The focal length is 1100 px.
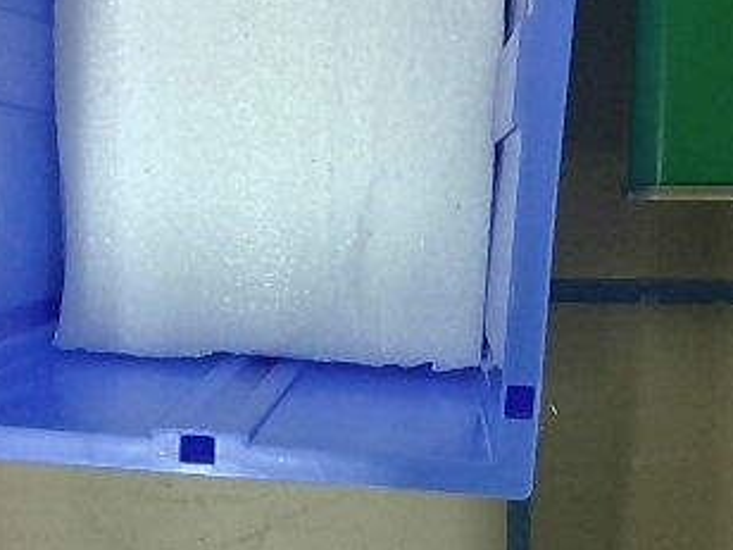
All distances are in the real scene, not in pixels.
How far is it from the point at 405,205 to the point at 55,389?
14.5cm

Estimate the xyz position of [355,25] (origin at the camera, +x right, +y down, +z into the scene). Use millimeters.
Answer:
(-4, -92, 421)

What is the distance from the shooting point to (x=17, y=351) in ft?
1.337

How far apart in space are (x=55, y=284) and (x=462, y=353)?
0.528ft

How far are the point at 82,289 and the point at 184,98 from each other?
83 mm

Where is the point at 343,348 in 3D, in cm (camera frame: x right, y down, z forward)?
(-0.9, 2.9, 43.1)

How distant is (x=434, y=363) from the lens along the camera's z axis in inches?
16.93

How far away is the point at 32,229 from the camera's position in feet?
1.370

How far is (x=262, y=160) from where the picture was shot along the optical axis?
0.427m

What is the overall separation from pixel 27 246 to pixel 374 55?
14.6cm

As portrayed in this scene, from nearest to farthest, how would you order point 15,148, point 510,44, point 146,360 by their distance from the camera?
1. point 510,44
2. point 15,148
3. point 146,360

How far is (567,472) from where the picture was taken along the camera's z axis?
0.464 meters

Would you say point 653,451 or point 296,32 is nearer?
point 296,32

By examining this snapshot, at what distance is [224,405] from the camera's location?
369 millimetres

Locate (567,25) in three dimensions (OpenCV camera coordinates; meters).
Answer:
(0.056, -0.070, 0.314)

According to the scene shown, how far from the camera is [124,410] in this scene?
0.363 meters

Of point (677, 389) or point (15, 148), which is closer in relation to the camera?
point (15, 148)

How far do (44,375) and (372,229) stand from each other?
0.133 m

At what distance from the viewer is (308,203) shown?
42.7 centimetres

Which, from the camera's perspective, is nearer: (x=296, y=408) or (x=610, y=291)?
(x=296, y=408)

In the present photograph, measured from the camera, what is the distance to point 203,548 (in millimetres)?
478

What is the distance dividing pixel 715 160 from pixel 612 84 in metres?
0.084

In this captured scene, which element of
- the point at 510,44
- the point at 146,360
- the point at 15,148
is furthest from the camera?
the point at 146,360
